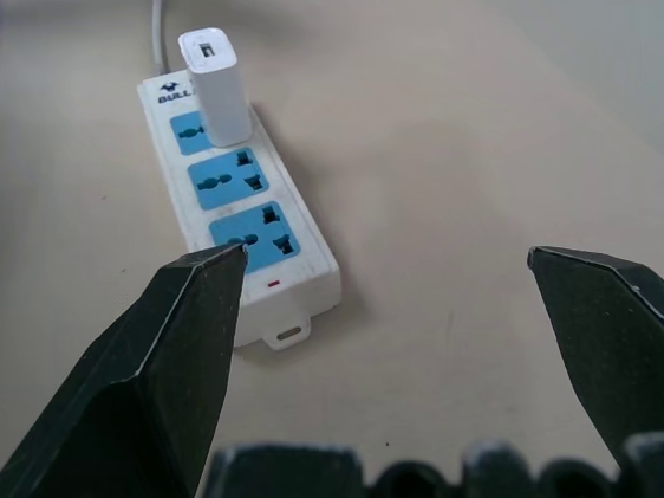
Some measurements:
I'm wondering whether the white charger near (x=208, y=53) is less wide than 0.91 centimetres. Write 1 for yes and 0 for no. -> 0
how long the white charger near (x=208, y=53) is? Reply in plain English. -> Roughly 6 centimetres.
